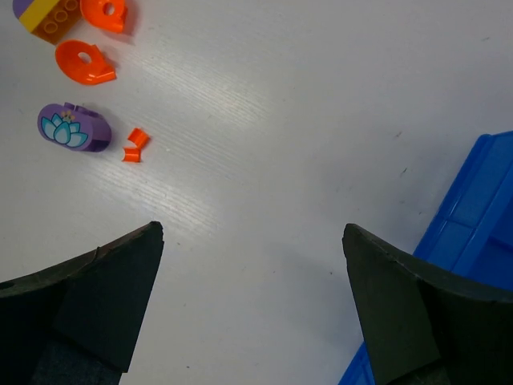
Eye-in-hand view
**Question:** What is the separation between the fingertips and the purple-and-yellow brick?
(A) 51.5cm
(B) 32.5cm
**Answer:** (B)

**Question:** What is the separation between the fingertips and the blue tray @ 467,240?
(A) 8.7cm
(B) 4.3cm
(C) 35.8cm
(D) 17.6cm
**Answer:** (D)

**Question:** What is the separation between the fingertips and the rounded purple lego @ 75,127?
(A) 25.6cm
(B) 37.2cm
(C) 17.6cm
**Answer:** (A)

